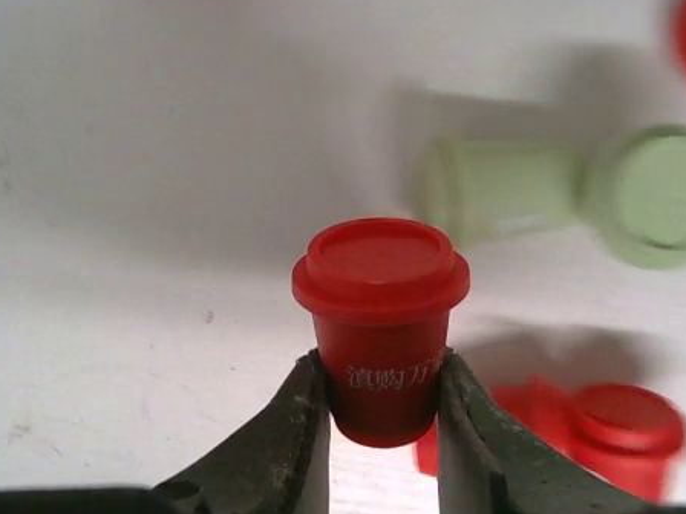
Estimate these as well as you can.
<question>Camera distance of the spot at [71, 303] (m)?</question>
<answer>0.204 m from the camera.</answer>
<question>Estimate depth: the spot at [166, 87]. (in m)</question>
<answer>Roughly 0.190 m.</answer>
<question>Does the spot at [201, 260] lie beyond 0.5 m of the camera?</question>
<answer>no</answer>
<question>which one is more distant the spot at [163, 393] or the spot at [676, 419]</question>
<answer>Looks like the spot at [163, 393].</answer>
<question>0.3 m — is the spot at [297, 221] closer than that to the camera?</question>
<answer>yes</answer>
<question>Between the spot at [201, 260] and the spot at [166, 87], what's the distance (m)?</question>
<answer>Roughly 0.056 m.</answer>
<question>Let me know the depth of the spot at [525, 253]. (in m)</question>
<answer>I'd estimate 0.186 m.</answer>
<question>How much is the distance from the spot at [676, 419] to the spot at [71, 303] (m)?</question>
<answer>They're about 0.192 m apart.</answer>
